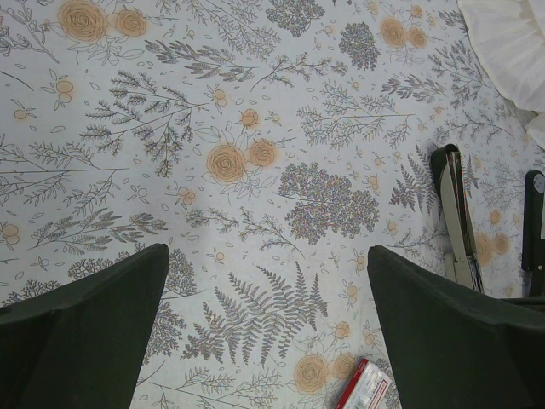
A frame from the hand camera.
Does reaching the cloth at (254, 135) mean moving the hand left or right? Answer: left
Where is the stapler at (462, 268) left-right relative to the gripper fingers, and how far (cm)? Round it. Answer: right 24
tcp to the stapler at (462, 268) along the approach axis, how far
(Unit: cm) Round it. Digits only. Answer: 12
Robot, how far forward along the approach axis is the cloth at (254, 135) from your fingertips (cm)? Round it. Digits only. Answer: 20
